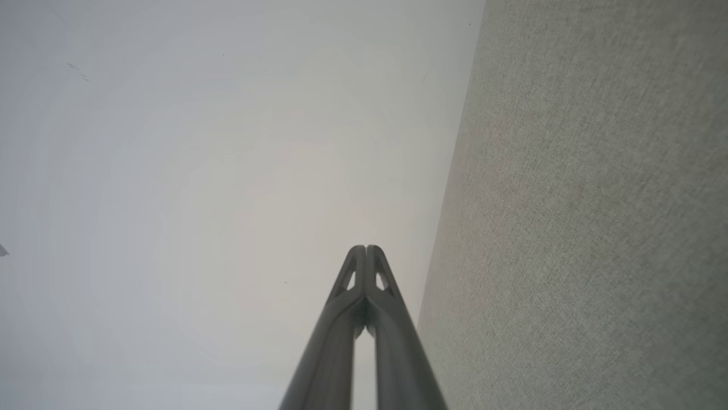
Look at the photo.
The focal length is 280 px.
Next: depth of the spot at x=158, y=309 minus depth of the spot at x=422, y=100. No need to be exact.

19 centimeters

Would the spot at x=162, y=62 be farther from the viewpoint than the spot at x=197, y=252? Return a boolean.

False

Is the spot at x=117, y=327 farther from the camera than the spot at x=160, y=64? Return a boolean.

True

Find out if the spot at x=547, y=322 is farther than 30 centimeters from the camera
Return a boolean.

False

